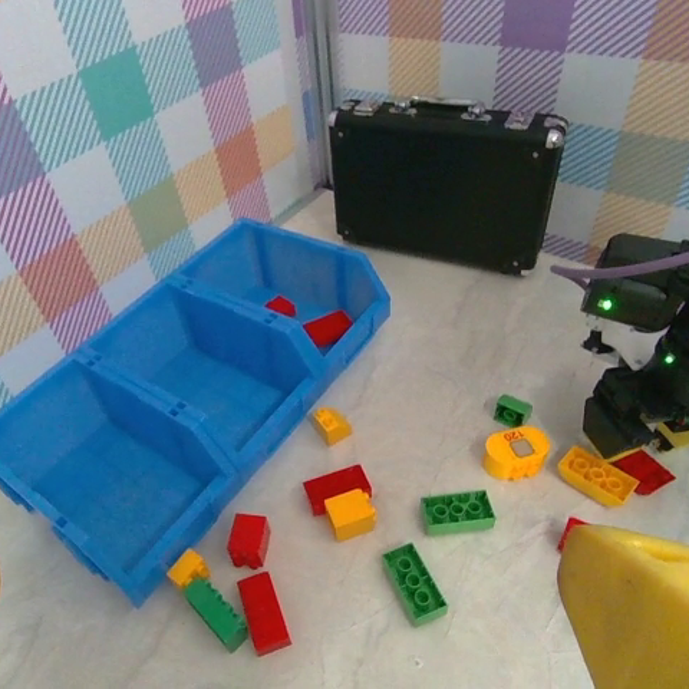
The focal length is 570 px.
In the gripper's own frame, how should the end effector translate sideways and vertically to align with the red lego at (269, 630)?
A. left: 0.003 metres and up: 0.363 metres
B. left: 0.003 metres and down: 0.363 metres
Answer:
B
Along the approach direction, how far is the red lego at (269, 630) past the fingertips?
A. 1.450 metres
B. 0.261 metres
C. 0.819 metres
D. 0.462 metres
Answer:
B
